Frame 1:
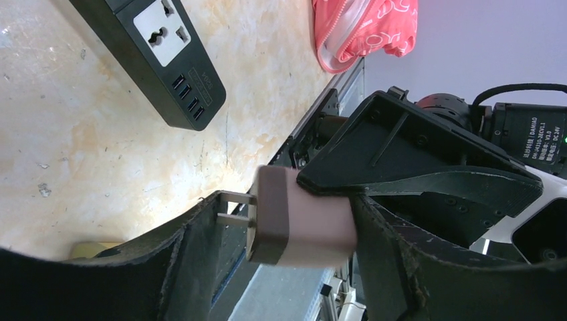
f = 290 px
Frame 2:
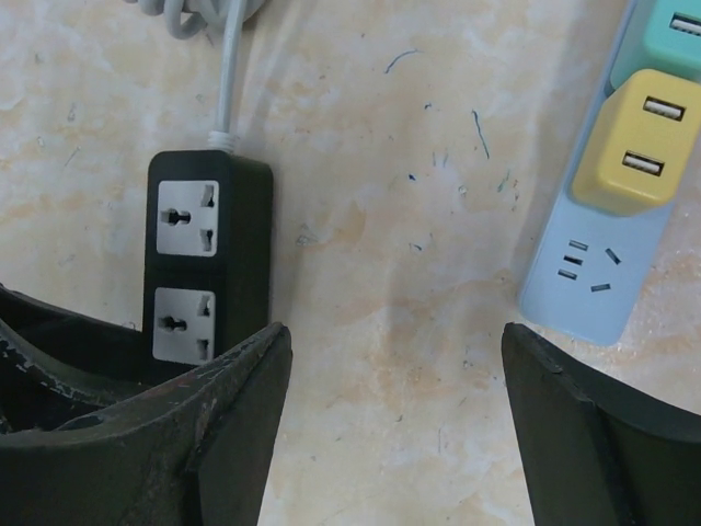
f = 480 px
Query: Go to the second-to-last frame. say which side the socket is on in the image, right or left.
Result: Left.
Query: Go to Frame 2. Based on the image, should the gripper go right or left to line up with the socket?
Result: Right.
